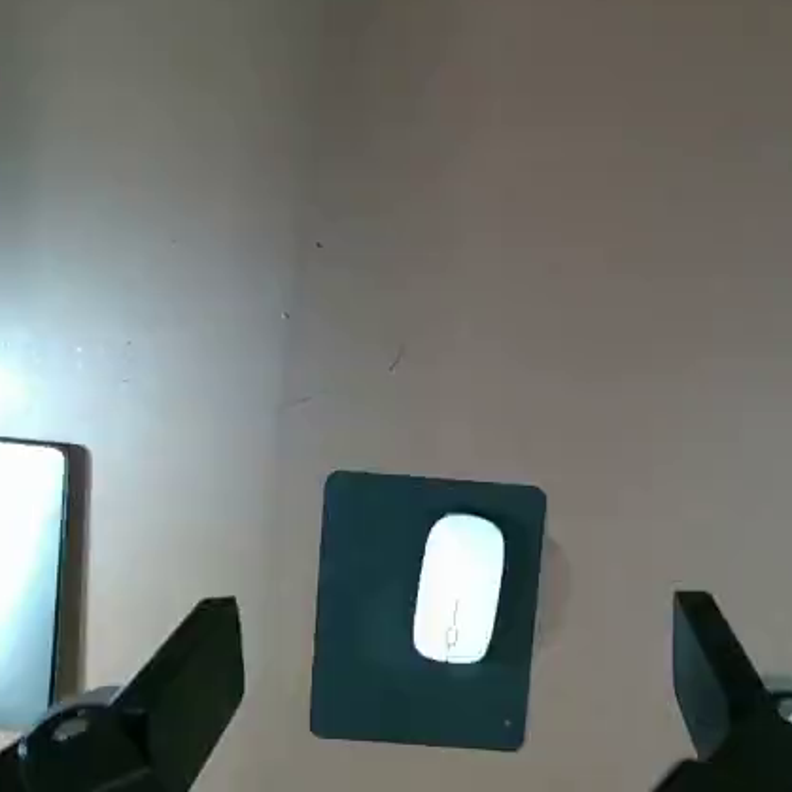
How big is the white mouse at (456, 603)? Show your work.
Real size ≈ 10.8 cm
Edge pixels: (447, 662), (471, 517)
Apparent size = √((471 - 447)² + (662 - 517)²) = 147 px
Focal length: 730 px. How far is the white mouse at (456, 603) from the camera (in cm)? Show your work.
Depth = focal length × real size / apparent size = 730 × 10.8 / 147 = 53.6 cm
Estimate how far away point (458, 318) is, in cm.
53.3
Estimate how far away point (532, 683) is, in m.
0.554
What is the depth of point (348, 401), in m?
0.536
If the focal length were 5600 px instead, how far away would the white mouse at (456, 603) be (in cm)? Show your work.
Depth = focal length × real size / apparent size = 5600 × 10.8 / 147 = 411.4 cm
